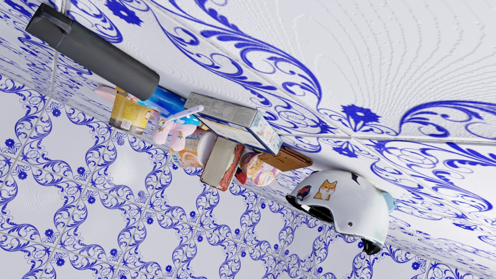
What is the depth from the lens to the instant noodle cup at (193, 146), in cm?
119.6
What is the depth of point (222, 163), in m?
1.100
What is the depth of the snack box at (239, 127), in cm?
82.7
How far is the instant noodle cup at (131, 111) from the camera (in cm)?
98.8
